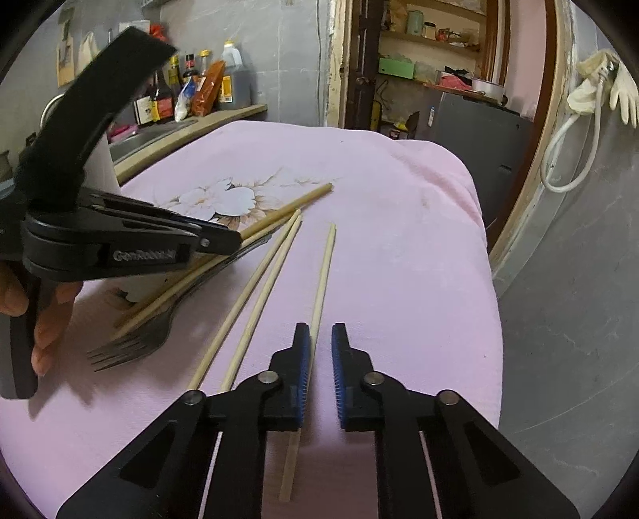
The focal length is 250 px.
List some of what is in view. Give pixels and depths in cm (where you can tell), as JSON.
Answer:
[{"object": "single pale chopstick", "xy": [326, 272], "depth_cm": 17.0}, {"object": "fork", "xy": [132, 347], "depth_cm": 12.0}, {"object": "open doorway", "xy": [439, 60]}]

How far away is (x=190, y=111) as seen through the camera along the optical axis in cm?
61.4

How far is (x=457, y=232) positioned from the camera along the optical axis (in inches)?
8.07

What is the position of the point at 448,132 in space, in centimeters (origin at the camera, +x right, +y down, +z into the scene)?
(56.5, -57.7, 83.4)

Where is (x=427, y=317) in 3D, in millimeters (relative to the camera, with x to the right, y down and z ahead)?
(71, 33, 143)

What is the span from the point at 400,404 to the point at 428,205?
0.216 m

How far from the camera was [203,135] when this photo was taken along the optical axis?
0.493 metres

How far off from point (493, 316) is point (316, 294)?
0.129 m

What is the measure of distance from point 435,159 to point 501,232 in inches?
28.01

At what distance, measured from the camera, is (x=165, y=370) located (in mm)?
115

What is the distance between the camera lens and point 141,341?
0.124 meters

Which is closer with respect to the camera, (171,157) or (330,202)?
(330,202)

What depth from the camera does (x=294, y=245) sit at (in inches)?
7.57

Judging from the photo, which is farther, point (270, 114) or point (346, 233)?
point (270, 114)

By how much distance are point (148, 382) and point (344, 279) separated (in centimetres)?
14.5

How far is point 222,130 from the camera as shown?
414 millimetres

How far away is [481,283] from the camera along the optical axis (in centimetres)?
16.1

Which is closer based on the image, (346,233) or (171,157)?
(346,233)
